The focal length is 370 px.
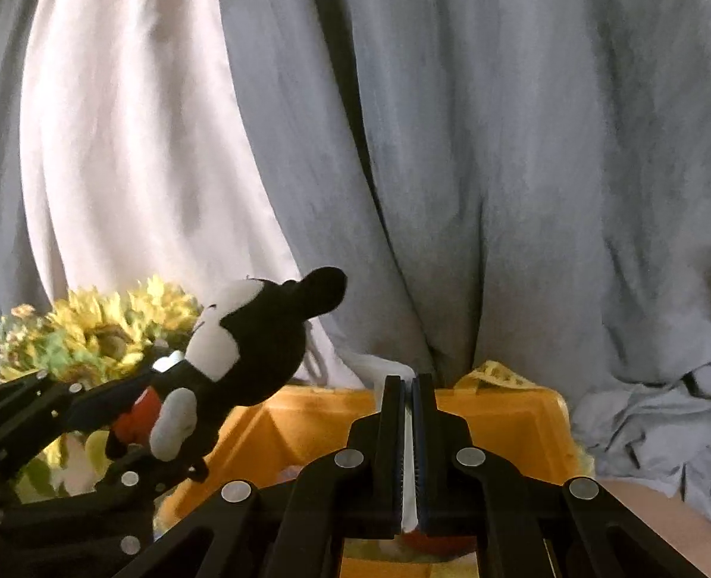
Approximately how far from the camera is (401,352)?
0.35 m

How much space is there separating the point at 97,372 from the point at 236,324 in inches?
8.00

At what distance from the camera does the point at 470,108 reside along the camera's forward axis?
0.26m

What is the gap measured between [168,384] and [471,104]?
0.925 ft

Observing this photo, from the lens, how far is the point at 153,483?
4.15 inches

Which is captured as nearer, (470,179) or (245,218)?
(470,179)

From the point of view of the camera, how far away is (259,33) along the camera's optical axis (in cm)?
27.5

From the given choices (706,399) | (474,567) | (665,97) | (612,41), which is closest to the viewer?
(474,567)

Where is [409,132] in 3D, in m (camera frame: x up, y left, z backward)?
(0.123, -0.040, -0.268)

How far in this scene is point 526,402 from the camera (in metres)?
0.28

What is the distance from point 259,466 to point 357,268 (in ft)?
0.69

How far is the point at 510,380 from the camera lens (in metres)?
0.29

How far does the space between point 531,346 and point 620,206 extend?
0.16 meters

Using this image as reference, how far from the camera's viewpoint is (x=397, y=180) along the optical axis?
11.31 inches

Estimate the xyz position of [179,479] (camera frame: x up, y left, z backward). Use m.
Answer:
(-0.073, 0.071, -0.117)

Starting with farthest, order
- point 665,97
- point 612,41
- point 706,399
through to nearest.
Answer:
point 706,399 > point 612,41 > point 665,97

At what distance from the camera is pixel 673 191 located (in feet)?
0.66

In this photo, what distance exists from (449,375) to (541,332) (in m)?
0.11

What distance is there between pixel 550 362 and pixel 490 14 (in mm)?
305

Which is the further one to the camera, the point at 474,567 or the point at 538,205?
the point at 538,205

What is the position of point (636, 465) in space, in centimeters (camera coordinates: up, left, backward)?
(-20.6, -31.1, -28.8)

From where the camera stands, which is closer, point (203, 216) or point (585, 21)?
point (585, 21)

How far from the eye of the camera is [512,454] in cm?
30.1
